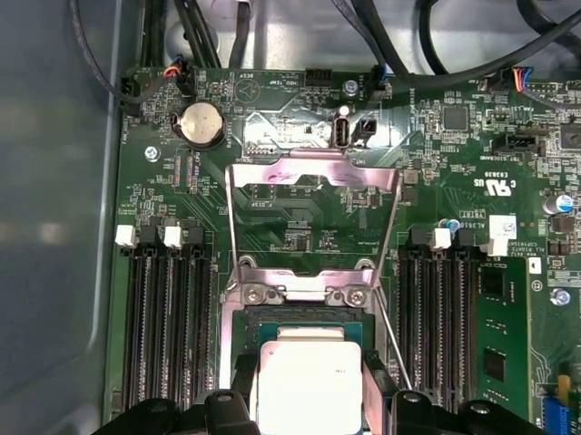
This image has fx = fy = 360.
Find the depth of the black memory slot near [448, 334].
I'd estimate 0.162 m.
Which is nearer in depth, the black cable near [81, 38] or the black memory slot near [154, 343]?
Should be the black cable.
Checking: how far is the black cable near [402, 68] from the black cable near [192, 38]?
The distance is about 0.109 m.
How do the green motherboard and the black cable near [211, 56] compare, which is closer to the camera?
That's the green motherboard.
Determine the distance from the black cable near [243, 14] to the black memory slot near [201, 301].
Roughly 0.152 m in a straight line.
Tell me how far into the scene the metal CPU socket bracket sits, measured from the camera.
0.162 m.
